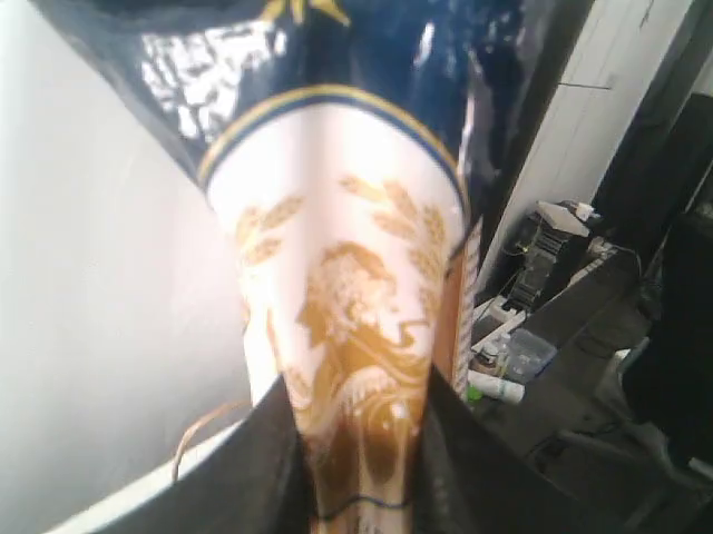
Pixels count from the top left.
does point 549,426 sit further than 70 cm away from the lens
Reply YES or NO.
YES.
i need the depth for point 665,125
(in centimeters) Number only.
273
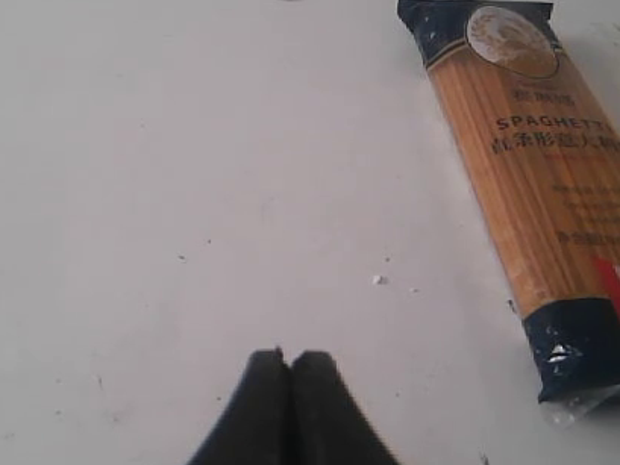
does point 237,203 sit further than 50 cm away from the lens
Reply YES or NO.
NO.
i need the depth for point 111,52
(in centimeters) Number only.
48
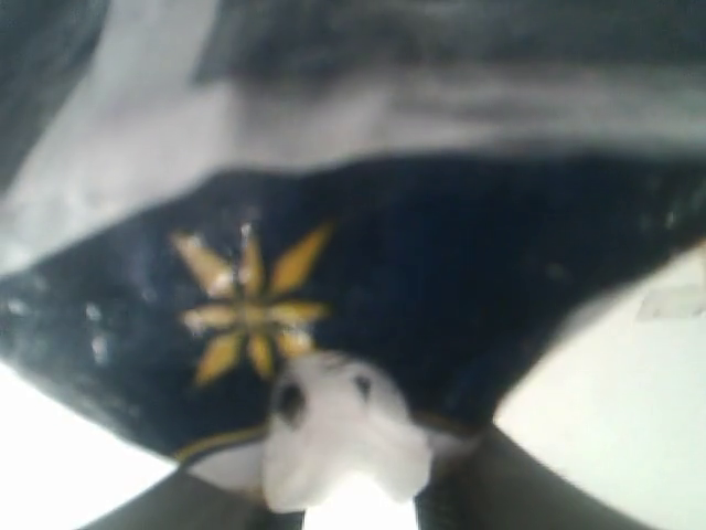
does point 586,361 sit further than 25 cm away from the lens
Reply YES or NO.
YES.
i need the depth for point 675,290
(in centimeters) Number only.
40
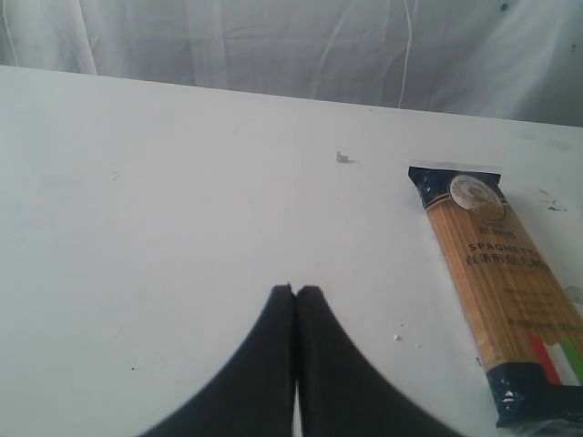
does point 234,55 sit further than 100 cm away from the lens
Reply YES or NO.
NO.
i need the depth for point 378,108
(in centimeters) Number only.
71
